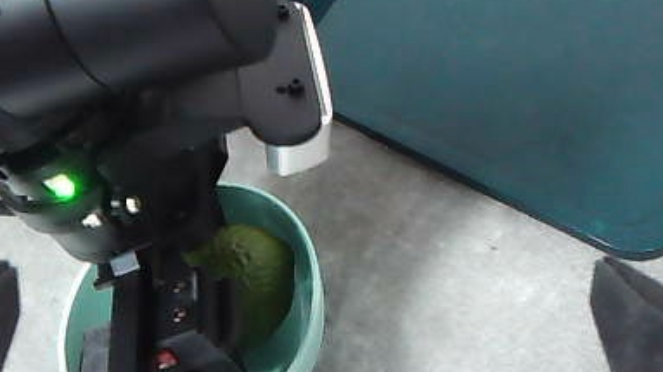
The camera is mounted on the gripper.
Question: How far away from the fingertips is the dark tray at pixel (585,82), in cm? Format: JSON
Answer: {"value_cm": 31.3}

